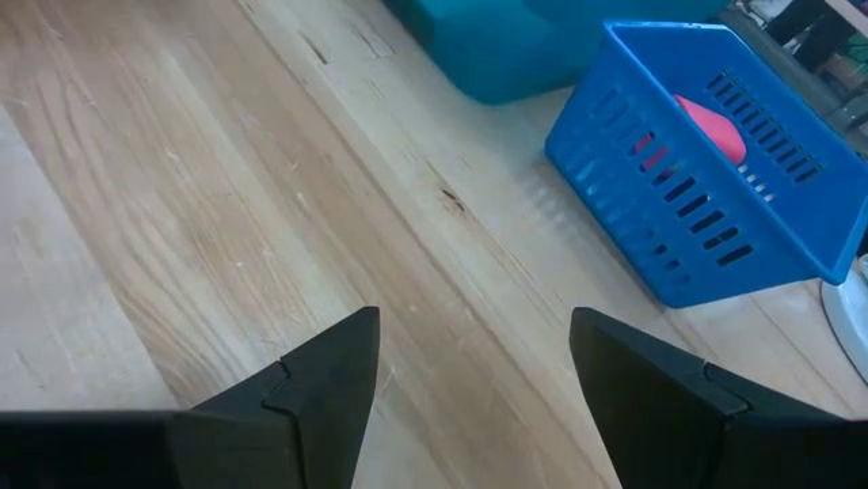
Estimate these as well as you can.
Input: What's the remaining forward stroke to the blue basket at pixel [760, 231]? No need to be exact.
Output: About 4 cm along the axis.
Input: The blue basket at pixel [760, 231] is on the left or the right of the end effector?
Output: I'm going with right.
